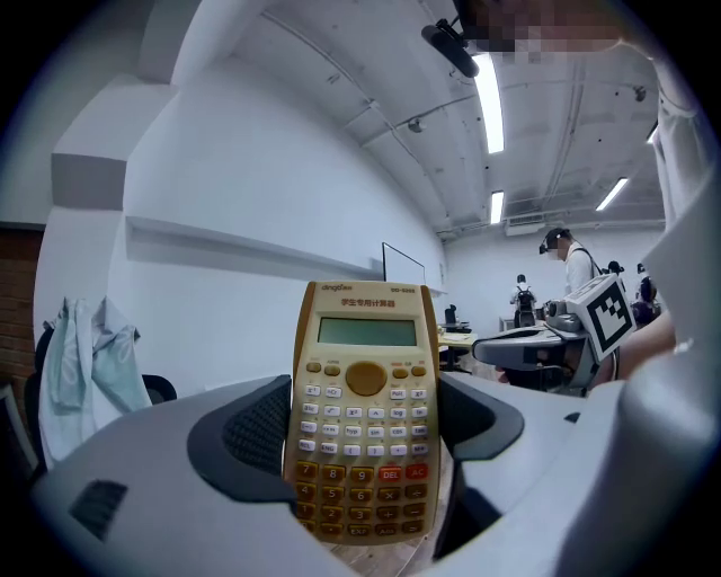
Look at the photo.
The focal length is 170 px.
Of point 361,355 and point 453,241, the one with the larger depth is point 453,241.
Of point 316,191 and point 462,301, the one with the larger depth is point 462,301.
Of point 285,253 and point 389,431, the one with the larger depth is point 285,253.
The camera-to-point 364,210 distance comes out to 1693 mm.
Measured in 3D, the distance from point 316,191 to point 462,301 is 4950 mm.
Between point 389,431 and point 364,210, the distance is 1846 mm.
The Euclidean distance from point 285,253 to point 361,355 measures 1111 mm.
